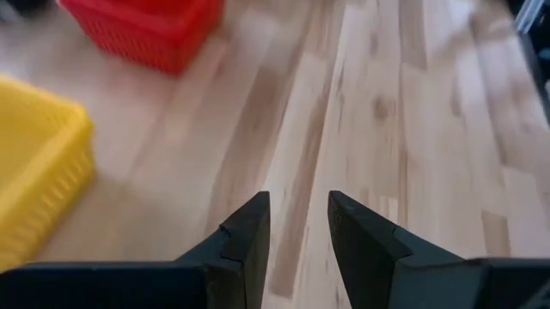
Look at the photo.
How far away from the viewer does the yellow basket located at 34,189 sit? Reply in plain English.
6.1 inches.
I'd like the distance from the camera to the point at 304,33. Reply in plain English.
Looks like 14.6 inches.
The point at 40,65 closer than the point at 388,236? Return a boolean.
false
